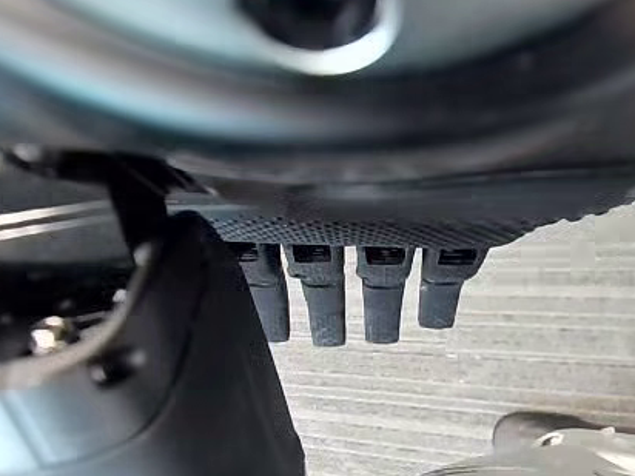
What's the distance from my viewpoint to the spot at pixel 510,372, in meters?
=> 0.557 meters
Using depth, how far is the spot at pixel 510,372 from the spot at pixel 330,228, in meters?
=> 0.561 meters
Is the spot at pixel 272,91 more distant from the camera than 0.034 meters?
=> yes
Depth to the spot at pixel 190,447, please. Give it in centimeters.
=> 5.5 centimeters
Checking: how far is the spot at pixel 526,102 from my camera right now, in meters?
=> 0.054 meters
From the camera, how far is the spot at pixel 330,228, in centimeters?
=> 8.2 centimeters
